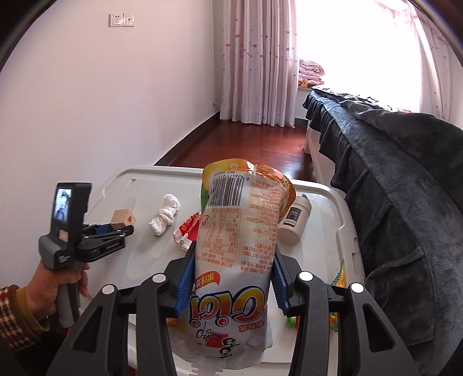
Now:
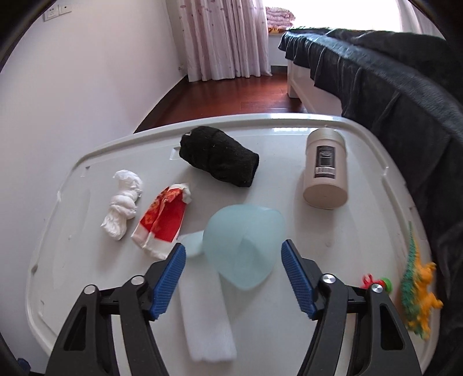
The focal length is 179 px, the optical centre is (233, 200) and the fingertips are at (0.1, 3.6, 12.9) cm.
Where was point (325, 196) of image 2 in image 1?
[286, 236]
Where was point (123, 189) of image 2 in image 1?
[167, 205]
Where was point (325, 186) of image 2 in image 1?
[287, 231]
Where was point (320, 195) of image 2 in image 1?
[284, 235]
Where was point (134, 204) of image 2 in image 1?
[173, 216]
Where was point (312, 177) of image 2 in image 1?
[282, 224]
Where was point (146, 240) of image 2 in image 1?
[181, 238]
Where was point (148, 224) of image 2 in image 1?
[182, 230]
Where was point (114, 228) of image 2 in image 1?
[158, 227]
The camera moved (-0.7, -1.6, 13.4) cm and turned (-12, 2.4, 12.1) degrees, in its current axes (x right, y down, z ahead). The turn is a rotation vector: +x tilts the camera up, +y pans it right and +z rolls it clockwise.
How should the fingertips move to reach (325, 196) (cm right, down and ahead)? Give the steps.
Match in image 1: (286, 236)
Lens distortion: too large to triangulate
Depth ≈ 14.9 cm
Right of the camera ≈ 8.5 cm
Down from the camera ≈ -0.3 cm
Offset = (right, down, depth) − fingertips = (8.5, -0.3, 14.9) − (0.1, 3.6, 12.9) = (8.4, -3.9, 2.0) cm
If I closed now, would that point be between the fingertips? no
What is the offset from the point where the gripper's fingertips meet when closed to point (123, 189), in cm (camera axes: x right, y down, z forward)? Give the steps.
Match in image 1: (167, 205)
Lens distortion: too large to triangulate
Depth ≈ 19.3 cm
Right of the camera ≈ -13.7 cm
Down from the camera ≈ -1.5 cm
Offset = (right, down, depth) − fingertips = (-13.7, -1.5, 19.3) − (0.1, 3.6, 12.9) = (-13.8, -5.1, 6.4) cm
If I closed now, would that point be between the fingertips? no
